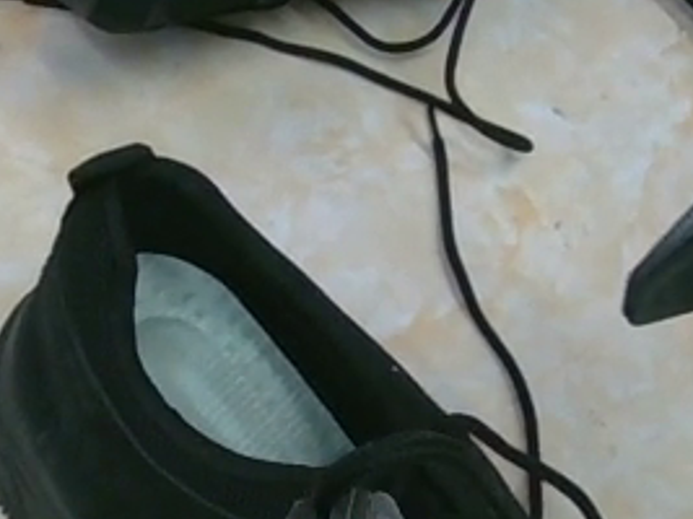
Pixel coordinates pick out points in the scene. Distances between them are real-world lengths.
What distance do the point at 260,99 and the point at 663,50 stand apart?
0.19 m

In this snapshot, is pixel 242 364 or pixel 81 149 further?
pixel 81 149

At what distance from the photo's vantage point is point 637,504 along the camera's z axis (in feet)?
1.23

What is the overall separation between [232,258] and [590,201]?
20.5cm

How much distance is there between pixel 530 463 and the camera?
1.214 feet

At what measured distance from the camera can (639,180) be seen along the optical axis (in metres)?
0.46

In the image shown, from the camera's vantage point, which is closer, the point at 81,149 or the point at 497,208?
the point at 81,149

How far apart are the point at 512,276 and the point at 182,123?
0.441 feet

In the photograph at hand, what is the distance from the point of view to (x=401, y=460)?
239 mm

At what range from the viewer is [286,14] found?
1.530ft

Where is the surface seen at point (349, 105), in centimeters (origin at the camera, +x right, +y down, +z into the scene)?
(0.1, -5.9, 44.8)

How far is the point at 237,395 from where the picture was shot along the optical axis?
11.57 inches

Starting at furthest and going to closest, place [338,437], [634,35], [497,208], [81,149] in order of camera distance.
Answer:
[634,35], [497,208], [81,149], [338,437]

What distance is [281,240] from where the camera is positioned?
40.3cm

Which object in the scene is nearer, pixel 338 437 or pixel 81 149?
pixel 338 437

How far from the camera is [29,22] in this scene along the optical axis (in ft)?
1.43

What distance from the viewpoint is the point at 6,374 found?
295 mm

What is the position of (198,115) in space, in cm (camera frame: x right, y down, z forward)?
(-5.5, -5.3, 42.7)

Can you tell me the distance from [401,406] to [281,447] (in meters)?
0.04

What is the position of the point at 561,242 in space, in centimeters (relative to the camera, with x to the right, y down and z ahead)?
(8.2, -0.6, 43.3)

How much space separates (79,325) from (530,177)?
237 mm

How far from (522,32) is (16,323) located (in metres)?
0.28

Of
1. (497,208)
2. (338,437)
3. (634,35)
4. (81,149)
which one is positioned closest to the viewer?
(338,437)
